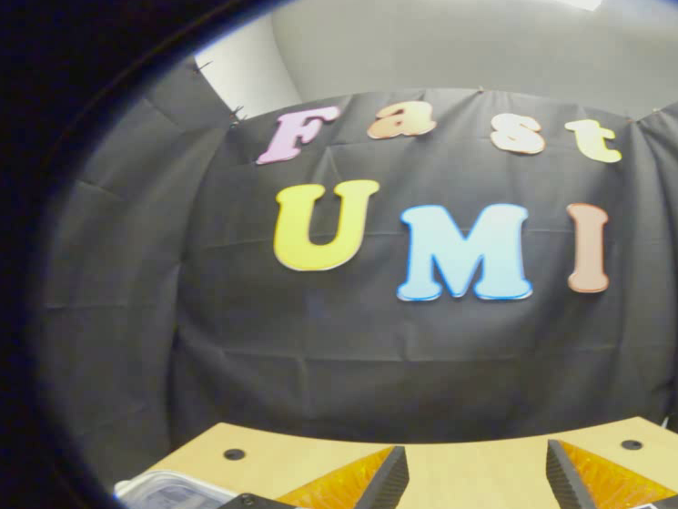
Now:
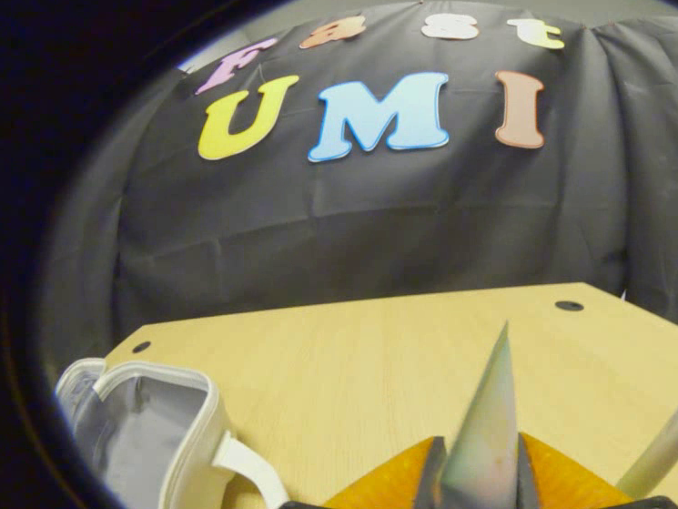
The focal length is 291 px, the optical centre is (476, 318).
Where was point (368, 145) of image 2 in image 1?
[457, 291]
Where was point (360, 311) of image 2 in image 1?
[482, 474]
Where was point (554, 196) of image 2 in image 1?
[617, 338]
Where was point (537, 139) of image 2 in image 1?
[603, 282]
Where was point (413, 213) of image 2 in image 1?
[498, 361]
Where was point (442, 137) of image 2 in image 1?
[526, 289]
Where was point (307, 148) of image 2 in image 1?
[396, 283]
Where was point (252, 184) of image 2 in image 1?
[336, 310]
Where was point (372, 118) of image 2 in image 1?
[459, 259]
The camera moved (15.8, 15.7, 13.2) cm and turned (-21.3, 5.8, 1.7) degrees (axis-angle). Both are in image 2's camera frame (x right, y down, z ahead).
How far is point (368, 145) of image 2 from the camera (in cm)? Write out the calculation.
Match in image 1: (457, 291)
Lens distortion: too large to triangulate
Estimated depth: about 66.6 cm
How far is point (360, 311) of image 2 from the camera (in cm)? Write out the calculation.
Match in image 1: (482, 474)
Lens distortion: too large to triangulate
Estimated depth: about 46.3 cm
